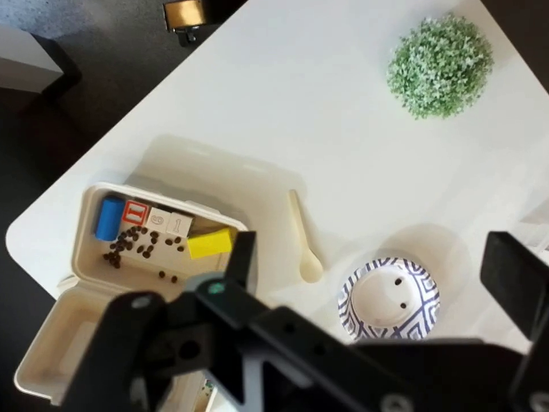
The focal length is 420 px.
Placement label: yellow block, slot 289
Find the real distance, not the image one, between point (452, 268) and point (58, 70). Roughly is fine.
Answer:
1173 mm
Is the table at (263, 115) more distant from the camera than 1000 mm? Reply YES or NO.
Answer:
NO
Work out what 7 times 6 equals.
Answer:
7 times 6 equals 42.
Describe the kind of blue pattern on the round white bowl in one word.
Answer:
Geometric
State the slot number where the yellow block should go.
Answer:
The yellow block should go in slot 289.
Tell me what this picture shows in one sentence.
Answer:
A black gripper is over a white table with a green plant, a pale spoon, a blue-and-white bowl and an open container holding colored blocks and small dark pieces.
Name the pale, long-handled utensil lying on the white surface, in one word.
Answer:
Spoon
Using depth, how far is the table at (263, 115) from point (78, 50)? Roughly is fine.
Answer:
989 mm
